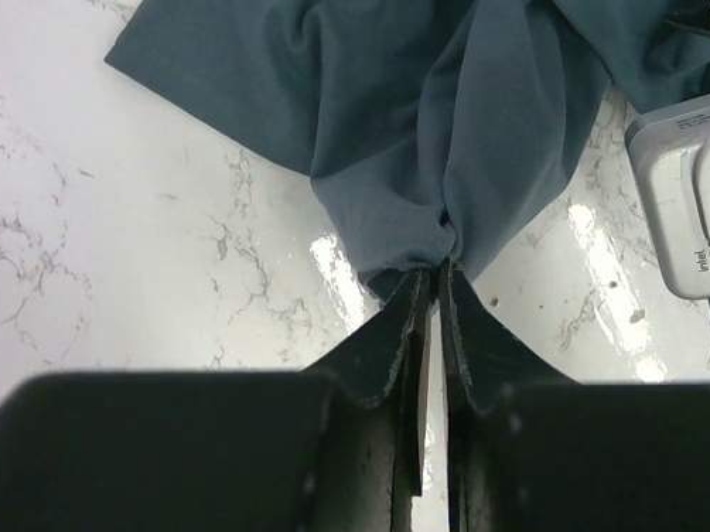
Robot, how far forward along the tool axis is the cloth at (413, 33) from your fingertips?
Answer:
180mm
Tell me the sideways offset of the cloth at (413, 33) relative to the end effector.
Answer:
12mm to the left
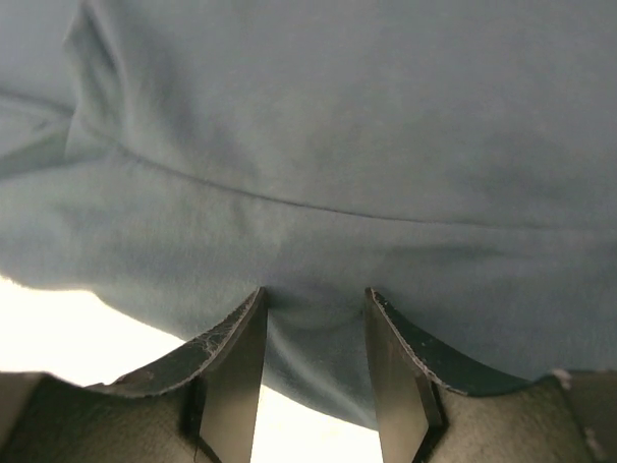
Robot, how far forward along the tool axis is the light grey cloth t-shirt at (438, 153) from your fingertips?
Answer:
32mm
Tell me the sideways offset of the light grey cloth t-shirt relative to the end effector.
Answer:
43mm to the right
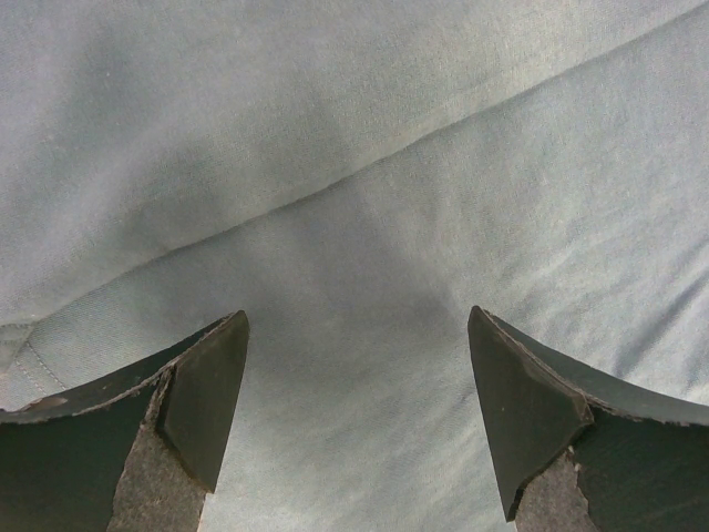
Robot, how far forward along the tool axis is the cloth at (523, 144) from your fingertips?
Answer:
49mm
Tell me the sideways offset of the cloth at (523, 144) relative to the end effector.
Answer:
59mm to the right
